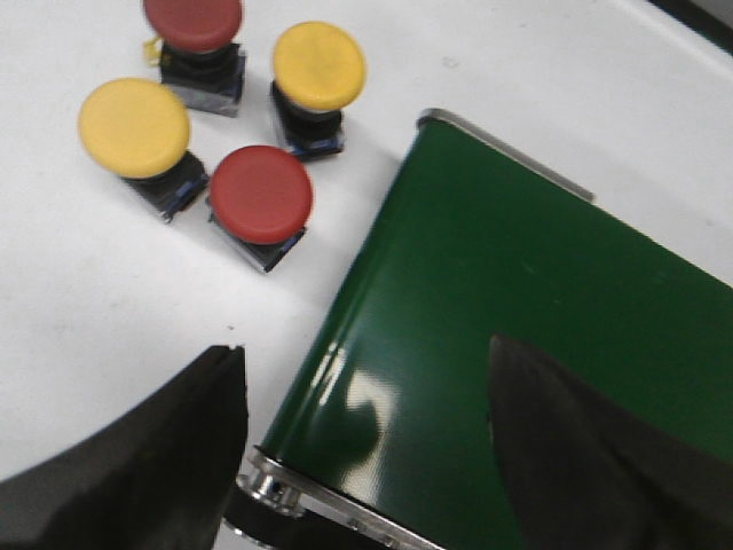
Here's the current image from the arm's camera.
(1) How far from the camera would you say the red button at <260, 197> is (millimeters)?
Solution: 212mm
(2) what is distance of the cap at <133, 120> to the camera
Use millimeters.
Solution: 207mm
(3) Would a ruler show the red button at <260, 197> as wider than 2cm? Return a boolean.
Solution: true
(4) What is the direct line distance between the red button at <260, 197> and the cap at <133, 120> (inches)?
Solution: 2.1in
